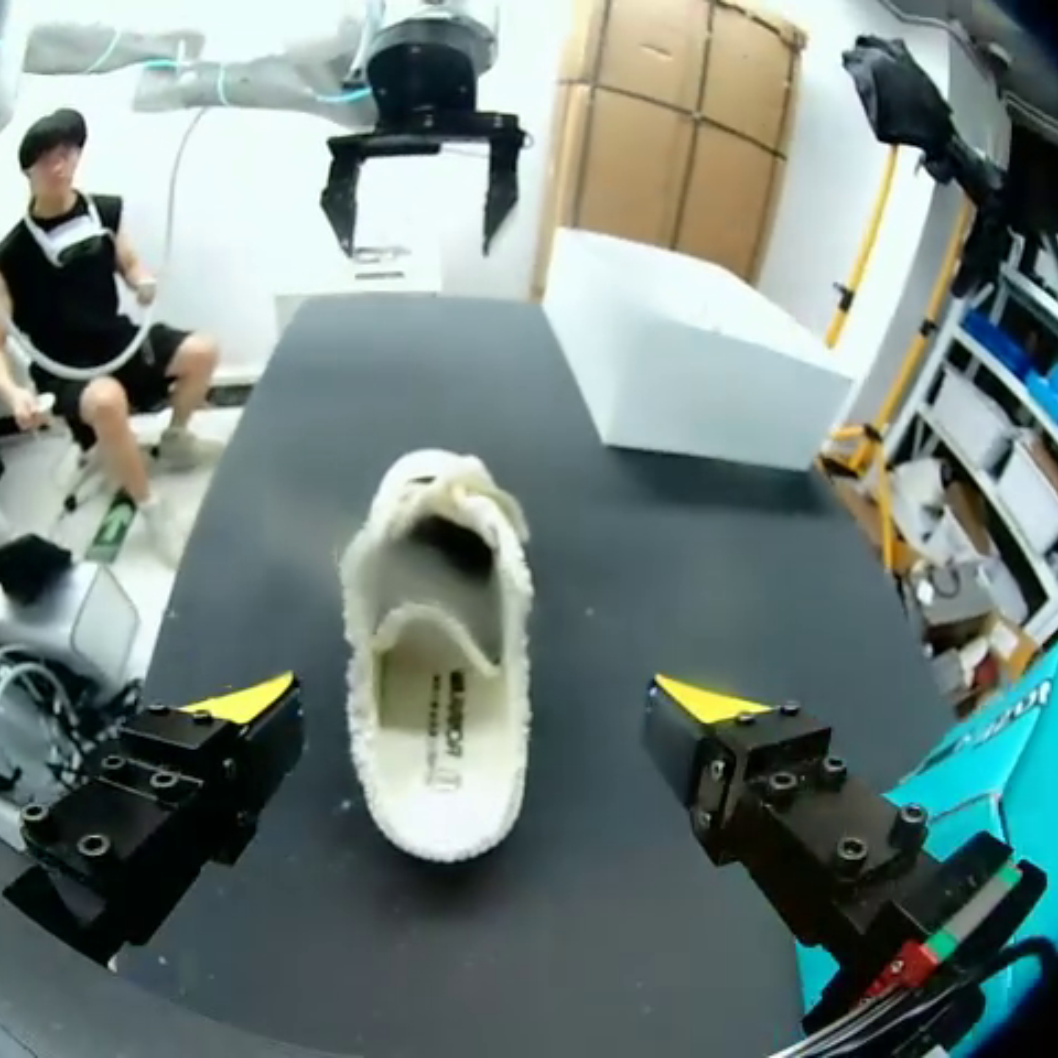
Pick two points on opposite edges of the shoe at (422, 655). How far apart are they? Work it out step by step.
Physical size ≈ 7.7 cm
Edges: (351, 655), (530, 655)
Size in pixels = 530 - 351 = 179 px
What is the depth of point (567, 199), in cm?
113.0
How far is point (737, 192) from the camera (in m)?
1.082
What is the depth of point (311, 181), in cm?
113.8
